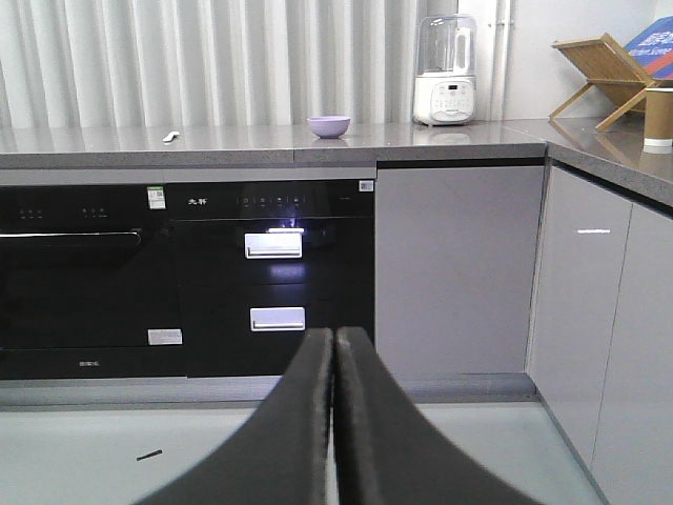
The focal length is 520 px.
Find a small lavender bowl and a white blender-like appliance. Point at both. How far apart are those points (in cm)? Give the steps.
Small lavender bowl: pixel (329, 127), depth ≈ 155.7 cm
White blender-like appliance: pixel (443, 71), depth ≈ 185.1 cm
Gap across the image ≈ 47.4 cm
Depth gap = 185.1 - 155.7 = 29.4 cm
Total distance = √(gap across the image² + depth gap²) = √(47.4² + 29.4²) = 55.8 cm
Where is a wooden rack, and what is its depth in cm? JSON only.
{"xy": [604, 66], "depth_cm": 166.7}
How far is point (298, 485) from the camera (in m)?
0.062
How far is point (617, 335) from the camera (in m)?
1.080
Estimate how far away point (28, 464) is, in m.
1.471
